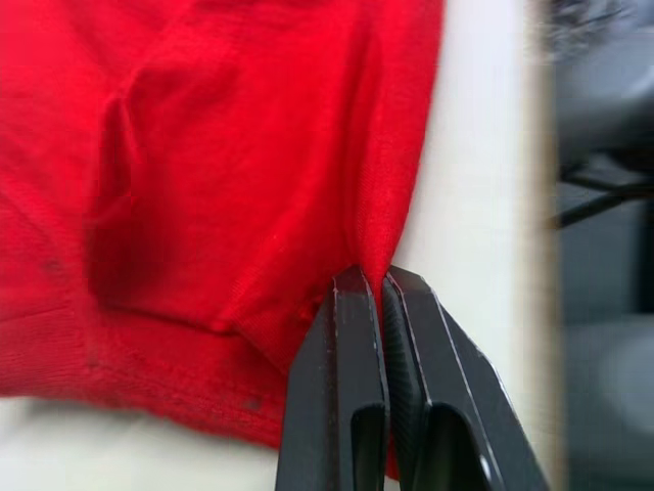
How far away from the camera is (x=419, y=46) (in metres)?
0.12

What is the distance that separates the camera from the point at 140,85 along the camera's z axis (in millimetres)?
133

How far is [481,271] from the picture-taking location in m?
0.11

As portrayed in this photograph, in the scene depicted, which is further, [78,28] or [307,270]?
[78,28]

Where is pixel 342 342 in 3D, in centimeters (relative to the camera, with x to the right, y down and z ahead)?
(0.2, 1.6, 6.5)

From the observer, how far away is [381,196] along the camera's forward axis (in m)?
0.09

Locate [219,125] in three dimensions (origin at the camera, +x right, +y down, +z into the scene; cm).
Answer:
(-3.5, -3.8, 12.9)

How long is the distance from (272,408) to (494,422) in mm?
46

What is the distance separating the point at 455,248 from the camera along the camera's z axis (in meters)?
0.11

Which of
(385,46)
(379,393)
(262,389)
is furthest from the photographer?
(385,46)

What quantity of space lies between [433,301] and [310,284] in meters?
0.03

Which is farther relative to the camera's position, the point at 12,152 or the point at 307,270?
the point at 12,152

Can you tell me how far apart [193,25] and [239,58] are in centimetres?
2.7

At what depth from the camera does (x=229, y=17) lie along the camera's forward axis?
0.492ft

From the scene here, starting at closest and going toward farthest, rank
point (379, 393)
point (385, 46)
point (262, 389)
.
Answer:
point (379, 393), point (262, 389), point (385, 46)

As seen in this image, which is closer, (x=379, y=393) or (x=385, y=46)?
(x=379, y=393)

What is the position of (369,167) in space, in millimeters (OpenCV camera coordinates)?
(10, -19, 100)

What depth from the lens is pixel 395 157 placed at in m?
0.10

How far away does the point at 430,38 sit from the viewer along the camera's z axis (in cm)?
12.8

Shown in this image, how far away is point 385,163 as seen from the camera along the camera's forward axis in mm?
98

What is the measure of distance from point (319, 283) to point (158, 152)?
7.0 centimetres

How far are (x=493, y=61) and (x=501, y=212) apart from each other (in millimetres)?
66

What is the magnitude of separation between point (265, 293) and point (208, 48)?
9.8 cm
